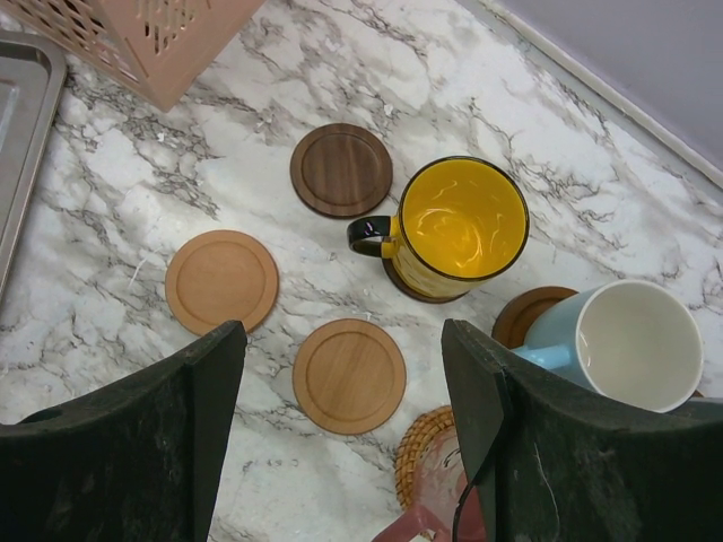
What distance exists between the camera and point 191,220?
374 mm

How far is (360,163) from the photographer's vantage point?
0.39 metres

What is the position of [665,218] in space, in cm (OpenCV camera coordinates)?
(28.6, -5.2, 41.6)

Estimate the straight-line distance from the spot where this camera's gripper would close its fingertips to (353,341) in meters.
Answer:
0.21

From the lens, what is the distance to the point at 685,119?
1.407ft

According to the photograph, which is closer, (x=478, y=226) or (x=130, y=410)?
(x=130, y=410)

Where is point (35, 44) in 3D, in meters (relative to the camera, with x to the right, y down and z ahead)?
(-0.287, -0.200, 0.385)

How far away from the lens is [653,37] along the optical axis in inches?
15.54

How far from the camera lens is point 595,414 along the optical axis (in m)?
0.07

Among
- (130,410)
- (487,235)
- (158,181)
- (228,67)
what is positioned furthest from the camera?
(228,67)

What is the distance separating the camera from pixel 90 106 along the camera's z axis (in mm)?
388

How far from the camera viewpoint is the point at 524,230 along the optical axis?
298mm

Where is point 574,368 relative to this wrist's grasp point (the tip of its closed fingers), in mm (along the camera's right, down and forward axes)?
(135, 40, 119)

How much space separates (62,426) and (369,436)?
0.31 meters

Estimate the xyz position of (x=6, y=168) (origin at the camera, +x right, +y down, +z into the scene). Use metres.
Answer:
(-0.299, -0.087, 0.368)

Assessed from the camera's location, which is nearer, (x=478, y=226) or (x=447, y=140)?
(x=478, y=226)

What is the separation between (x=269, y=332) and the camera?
360mm

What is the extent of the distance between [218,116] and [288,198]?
0.10 meters

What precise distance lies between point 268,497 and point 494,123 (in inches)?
14.90

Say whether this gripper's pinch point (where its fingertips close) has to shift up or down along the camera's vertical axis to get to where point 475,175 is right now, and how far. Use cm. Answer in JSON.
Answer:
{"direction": "up", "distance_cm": 8.8}

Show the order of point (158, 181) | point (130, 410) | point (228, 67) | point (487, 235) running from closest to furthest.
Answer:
point (130, 410)
point (487, 235)
point (158, 181)
point (228, 67)

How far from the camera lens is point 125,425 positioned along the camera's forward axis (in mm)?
72

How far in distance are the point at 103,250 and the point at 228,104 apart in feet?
0.55

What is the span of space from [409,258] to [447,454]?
0.428ft

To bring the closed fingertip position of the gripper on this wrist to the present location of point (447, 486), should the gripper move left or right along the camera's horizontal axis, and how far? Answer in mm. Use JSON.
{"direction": "right", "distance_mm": 55}

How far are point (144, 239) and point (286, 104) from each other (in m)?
0.17

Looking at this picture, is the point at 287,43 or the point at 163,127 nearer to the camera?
the point at 163,127
